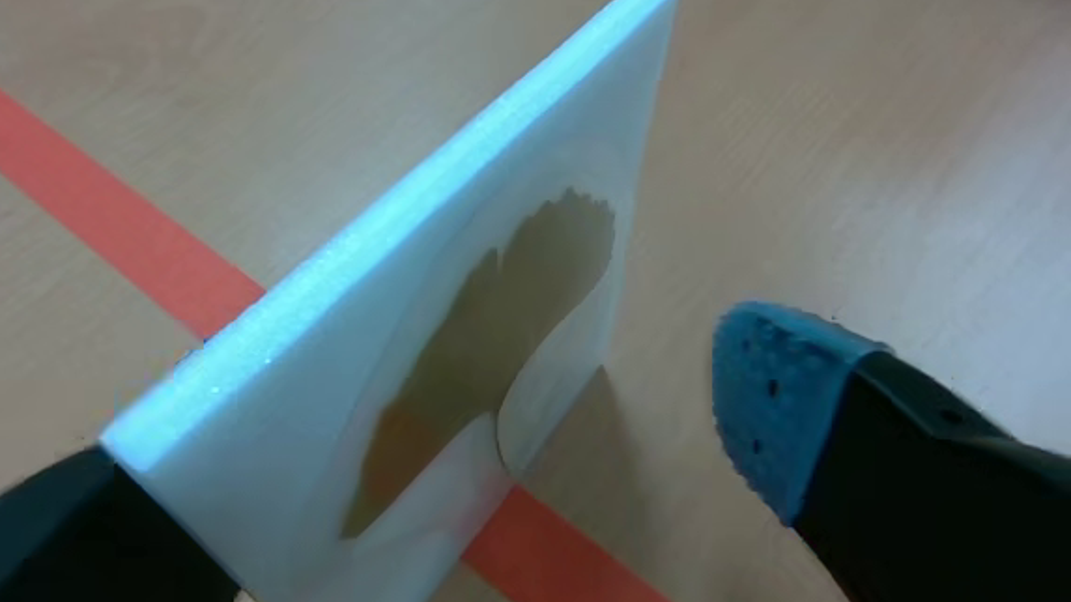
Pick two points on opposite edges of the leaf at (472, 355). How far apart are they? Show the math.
Actual size ≈ 6.0 cm
Opposite edges: (348, 517), (592, 201)
Size in the image = √((592 - 348)² + (517 - 201)²) = 399 px
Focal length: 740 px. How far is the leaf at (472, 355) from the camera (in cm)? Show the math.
Depth = focal length · actual size / size in the image = 740 · 6.0 / 399 = 11.1 cm
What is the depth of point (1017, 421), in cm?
16.8
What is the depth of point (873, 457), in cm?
9.4
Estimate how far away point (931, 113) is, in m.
0.22
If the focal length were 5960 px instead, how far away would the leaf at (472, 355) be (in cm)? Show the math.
Depth = focal length · actual size / size in the image = 5960 · 6.0 / 399 = 89.6 cm
